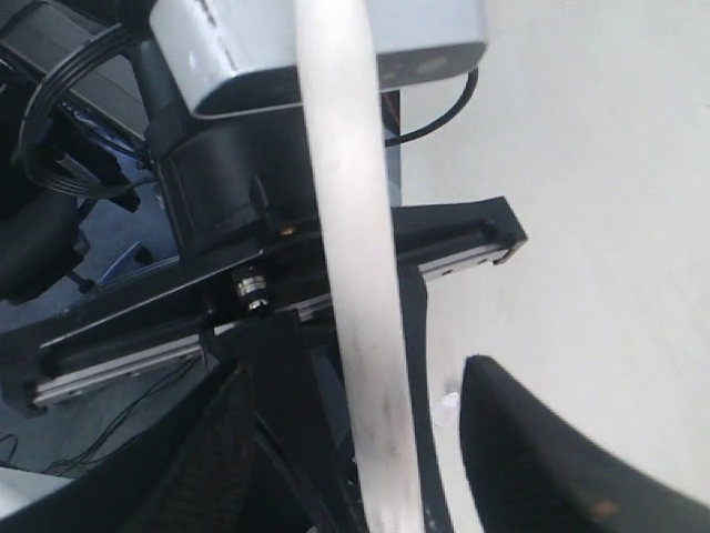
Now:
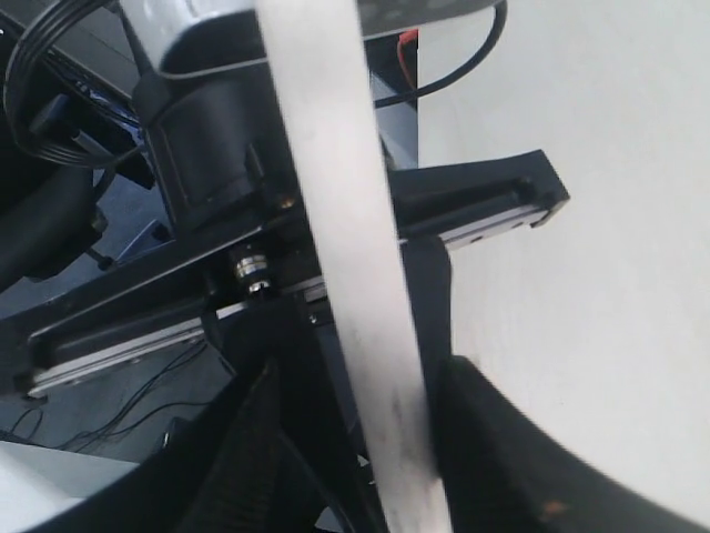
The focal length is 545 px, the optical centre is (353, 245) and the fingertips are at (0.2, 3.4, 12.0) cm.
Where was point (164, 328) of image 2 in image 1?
[163, 343]
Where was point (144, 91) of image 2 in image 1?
[159, 128]
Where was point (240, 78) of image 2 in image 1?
[248, 121]
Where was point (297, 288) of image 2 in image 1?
[291, 308]
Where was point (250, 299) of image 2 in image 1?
[245, 317]
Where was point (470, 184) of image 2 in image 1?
[441, 223]
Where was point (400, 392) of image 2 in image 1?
[390, 395]
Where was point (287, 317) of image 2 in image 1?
[283, 331]
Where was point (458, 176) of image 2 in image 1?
[434, 215]
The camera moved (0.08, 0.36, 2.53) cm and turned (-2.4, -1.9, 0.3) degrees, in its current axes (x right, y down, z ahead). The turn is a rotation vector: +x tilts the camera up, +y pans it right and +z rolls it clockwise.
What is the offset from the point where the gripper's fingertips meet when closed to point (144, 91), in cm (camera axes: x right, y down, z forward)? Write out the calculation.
In image 1: (159, 128)
Lens distortion: small
Without the rotation = (159, 128) rotated by (2.4, 1.9, -0.3) degrees = (177, 106)
Disparity in x = 177 - 144 = 33 px
Pixels from centre = 177 - 353 = -176 px
Depth = (focal length * move right - pixels from centre * move ahead) / disparity = (545 * 0.08 - (-176) * 2.53) / 33 = (43.6 - (-445.28)) / 33 = 488.88 / 33 = 14.8 cm
Right of the camera = (x - centre x) * depth / focal length = (144 - 353) * 14.8 / 545 = -5.7 cm
Down from the camera = (y - centre y) * depth / focal length = (91 - 245) * 14.8 / 545 = -4.2 cm
Offset = (right, down, depth) - fingertips = (-5.7, -4.2, 14.8) - (0.2, 3.4, 12.0) = (-5.9, -7.6, 2.8) cm
Between the fingers? no
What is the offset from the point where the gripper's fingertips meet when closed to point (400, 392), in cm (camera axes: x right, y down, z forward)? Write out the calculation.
In image 1: (390, 395)
Lens distortion: too large to triangulate
Estimated depth ~ 9.8 cm
Right of the camera = (x - centre x) * depth / focal length = (400 - 353) * 9.8 / 545 = 0.8 cm
Down from the camera = (y - centre y) * depth / focal length = (392 - 245) * 9.8 / 545 = 2.6 cm
Offset = (right, down, depth) - fingertips = (0.8, 2.6, 9.8) - (0.2, 3.4, 12.0) = (0.6, -0.8, -2.2) cm
Between the fingers? maybe
